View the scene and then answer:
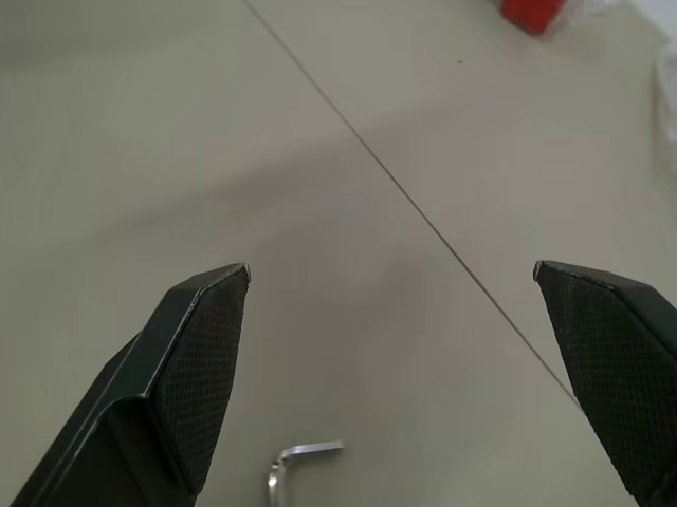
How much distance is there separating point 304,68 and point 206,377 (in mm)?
241

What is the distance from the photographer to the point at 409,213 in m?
0.238

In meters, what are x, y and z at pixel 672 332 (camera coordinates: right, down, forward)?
(0.052, 0.012, 0.063)

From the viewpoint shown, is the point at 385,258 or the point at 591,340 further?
the point at 385,258

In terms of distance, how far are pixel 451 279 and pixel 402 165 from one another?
7.7cm

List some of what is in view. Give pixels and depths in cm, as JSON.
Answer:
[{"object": "silvery-grey loose hex key", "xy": [307, 449], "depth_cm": 14.6}]

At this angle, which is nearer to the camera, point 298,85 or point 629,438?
point 629,438

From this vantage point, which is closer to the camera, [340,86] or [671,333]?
[671,333]

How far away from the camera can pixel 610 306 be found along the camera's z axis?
73mm

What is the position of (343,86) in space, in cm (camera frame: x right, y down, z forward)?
(0.7, -11.0, 27.3)

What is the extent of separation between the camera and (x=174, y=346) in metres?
0.063

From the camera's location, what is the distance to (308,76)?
0.873 feet

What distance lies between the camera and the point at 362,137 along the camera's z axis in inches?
10.03

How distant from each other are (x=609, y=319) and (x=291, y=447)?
111mm

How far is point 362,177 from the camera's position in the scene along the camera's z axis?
239 mm

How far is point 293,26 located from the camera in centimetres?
28.6

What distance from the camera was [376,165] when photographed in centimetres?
24.7

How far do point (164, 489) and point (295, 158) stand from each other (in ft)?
0.615
